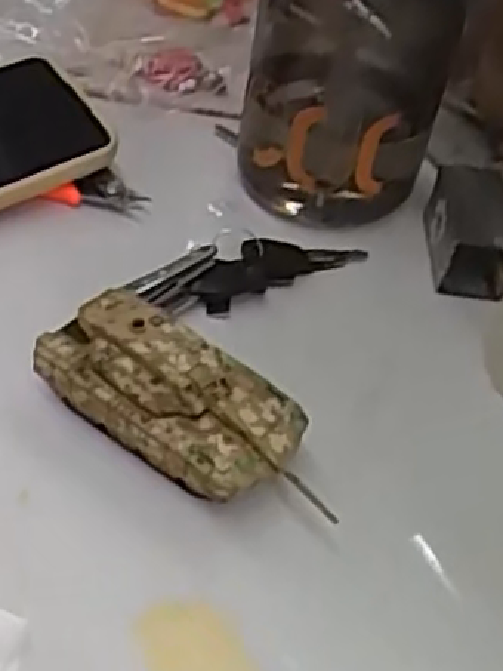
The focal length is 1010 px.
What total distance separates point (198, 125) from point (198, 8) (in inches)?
4.02

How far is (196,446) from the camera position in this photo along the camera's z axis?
0.345 meters

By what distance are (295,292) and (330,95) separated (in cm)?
10.9

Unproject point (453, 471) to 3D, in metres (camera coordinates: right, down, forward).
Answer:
(0.076, 0.051, 0.387)

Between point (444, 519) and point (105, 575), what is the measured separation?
0.402ft

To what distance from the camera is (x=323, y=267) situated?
0.459 metres

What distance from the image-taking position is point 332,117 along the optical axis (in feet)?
1.615

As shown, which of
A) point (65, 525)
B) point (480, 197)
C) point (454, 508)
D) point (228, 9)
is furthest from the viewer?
point (228, 9)

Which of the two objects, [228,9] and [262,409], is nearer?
[262,409]

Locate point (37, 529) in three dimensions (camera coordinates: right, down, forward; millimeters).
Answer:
(-72, 65, 335)

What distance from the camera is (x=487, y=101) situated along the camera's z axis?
19.35 inches

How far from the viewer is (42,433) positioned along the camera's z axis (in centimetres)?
36.8

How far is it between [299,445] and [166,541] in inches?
2.32

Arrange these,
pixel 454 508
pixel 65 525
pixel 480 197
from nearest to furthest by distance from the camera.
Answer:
pixel 65 525
pixel 454 508
pixel 480 197

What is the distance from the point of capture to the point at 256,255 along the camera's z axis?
0.447 m

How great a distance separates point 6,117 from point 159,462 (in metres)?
0.210

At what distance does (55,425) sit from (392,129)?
0.642 ft

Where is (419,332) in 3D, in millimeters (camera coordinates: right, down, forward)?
(71, -1, 438)

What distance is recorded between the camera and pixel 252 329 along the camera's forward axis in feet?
1.390

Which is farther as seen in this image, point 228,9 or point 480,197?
point 228,9

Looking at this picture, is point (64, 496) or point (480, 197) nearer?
point (64, 496)

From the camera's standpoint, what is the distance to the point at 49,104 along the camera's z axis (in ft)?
1.581

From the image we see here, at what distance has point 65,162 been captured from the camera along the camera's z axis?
1.479 feet
